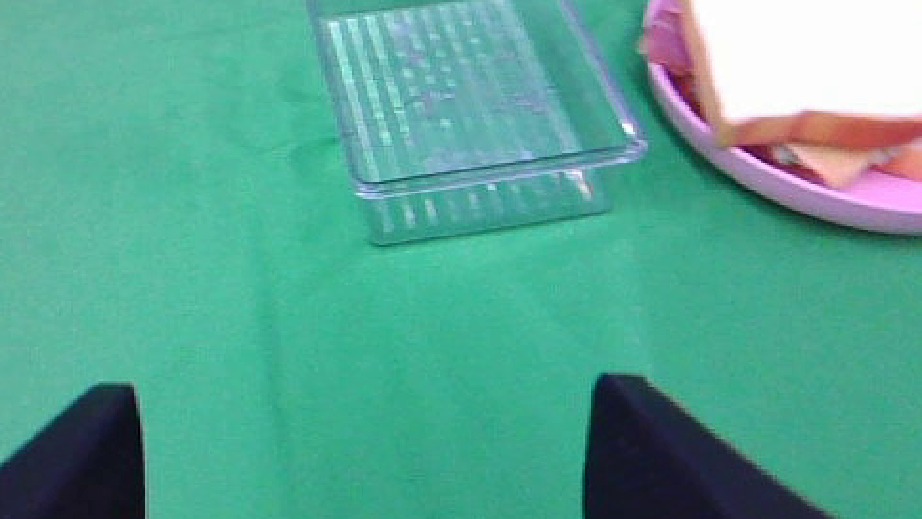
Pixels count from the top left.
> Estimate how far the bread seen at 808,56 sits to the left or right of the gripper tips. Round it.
right 9 inches
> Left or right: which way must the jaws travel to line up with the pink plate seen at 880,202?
right
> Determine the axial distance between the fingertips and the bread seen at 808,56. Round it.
13 inches
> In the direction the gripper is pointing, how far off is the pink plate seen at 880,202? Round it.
11 inches
